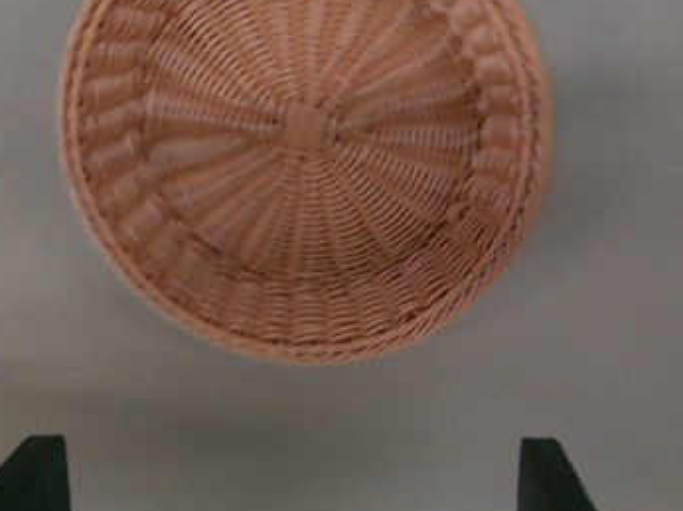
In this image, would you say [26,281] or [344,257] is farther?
[26,281]

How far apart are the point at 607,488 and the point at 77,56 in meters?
0.482

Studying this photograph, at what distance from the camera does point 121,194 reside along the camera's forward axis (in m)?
0.491

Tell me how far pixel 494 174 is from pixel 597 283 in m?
0.122

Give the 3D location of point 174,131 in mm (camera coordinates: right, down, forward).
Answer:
(-110, -82, 501)

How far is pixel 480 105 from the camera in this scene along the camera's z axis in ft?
1.543

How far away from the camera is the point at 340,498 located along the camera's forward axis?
0.609 m

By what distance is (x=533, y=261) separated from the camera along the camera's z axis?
52.5 cm

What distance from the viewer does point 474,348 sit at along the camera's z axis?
0.553 m

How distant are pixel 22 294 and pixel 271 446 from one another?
21.6 centimetres

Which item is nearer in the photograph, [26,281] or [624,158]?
[624,158]

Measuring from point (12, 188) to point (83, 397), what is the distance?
0.552 ft

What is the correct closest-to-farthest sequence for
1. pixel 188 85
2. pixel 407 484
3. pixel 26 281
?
pixel 188 85 < pixel 26 281 < pixel 407 484

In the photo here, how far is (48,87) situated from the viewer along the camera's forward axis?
506 mm

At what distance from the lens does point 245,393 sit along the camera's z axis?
0.581m

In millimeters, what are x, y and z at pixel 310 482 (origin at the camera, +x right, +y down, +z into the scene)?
(-24, 175, 605)

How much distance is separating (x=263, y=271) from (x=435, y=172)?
135mm

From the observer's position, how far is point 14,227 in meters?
0.545

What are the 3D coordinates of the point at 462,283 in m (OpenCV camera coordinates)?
(0.075, 0.017, 0.475)

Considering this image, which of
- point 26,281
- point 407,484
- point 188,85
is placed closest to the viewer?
point 188,85

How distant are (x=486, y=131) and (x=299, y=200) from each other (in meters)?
0.131

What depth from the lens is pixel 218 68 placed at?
48.3 cm
